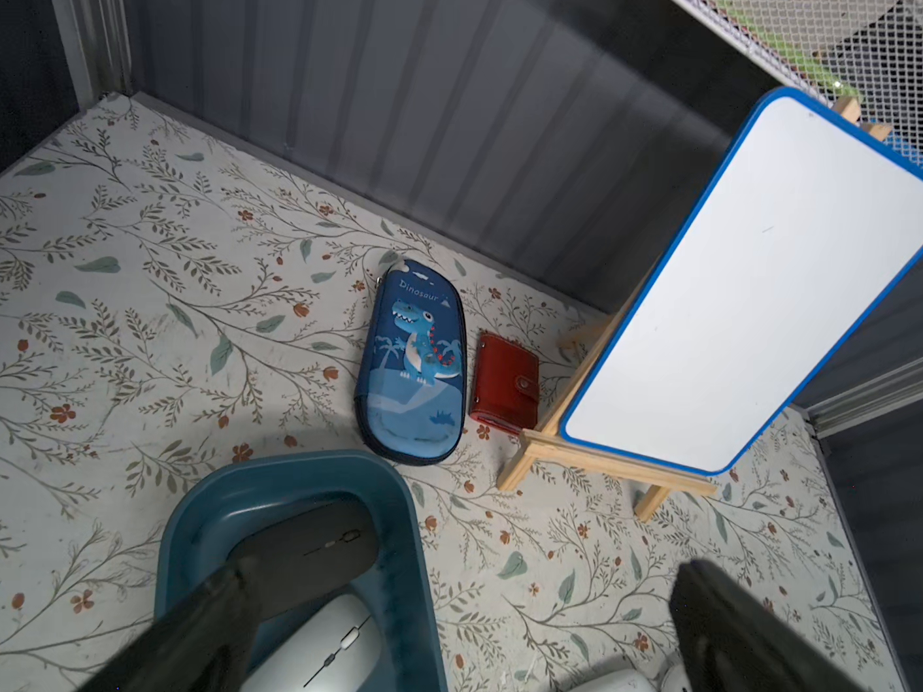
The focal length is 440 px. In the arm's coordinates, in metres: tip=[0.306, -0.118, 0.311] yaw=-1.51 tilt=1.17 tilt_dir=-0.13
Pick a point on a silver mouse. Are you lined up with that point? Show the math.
Silver mouse: pixel (314, 673)
Going straight down, the gripper lands at: (292, 662)
Offset right in the image ≈ 0.015 m
Offset up in the image ≈ -0.005 m
Image right, in the arm's axes = (cos(yaw), sin(yaw)) = (cos(-1.51), sin(-1.51)) = (0.061, -0.998)
Image up, in the arm's axes = (-sin(yaw), cos(yaw)) = (0.998, 0.061)
Move = offset right × image right + offset up × image up = 0.015 × (0.061, -0.998) + (-0.005) × (0.998, 0.061) = (-0.004, -0.015) m
Goal = tip + move = (0.306, -0.118) + (-0.004, -0.015) = (0.302, -0.133) m
Length of the move = √((-0.004)² + (-0.015)²) = 0.016 m
Lined up (within 0.02 m)? 0.016 < 0.02, so yes
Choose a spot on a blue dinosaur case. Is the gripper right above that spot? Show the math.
Blue dinosaur case: pixel (414, 368)
Going straight down, the gripper lands at: (292, 662)
Offset right in the image ≈ 0.064 m
Offset up in the image ≈ 0.226 m
Image right, in the arm's axes = (cos(yaw), sin(yaw)) = (cos(-1.51), sin(-1.51)) = (0.061, -0.998)
Image up, in the arm's axes = (-sin(yaw), cos(yaw)) = (0.998, 0.061)
Move = offset right × image right + offset up × image up = 0.064 × (0.061, -0.998) + 0.226 × (0.998, 0.061) = (0.229, -0.050) m
Goal = tip + move = (0.306, -0.118) + (0.229, -0.050) = (0.535, -0.168) m
Length of the move = √(0.229² + (-0.050)²) = 0.234 m
Lined up (within 0.02 m)? 0.234 ≥ 0.02, so no
